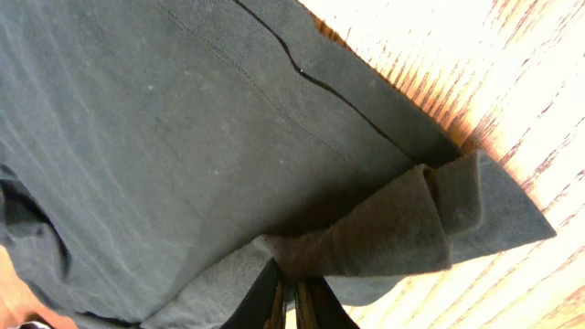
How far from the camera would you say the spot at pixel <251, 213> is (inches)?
About 6.7in
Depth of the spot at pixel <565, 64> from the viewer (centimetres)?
About 8.6cm
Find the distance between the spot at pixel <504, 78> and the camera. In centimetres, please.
About 9.4cm
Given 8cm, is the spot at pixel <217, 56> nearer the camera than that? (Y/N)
N
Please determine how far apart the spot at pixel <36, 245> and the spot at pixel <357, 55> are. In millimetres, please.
About 423mm
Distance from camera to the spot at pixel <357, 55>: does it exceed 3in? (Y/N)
Y
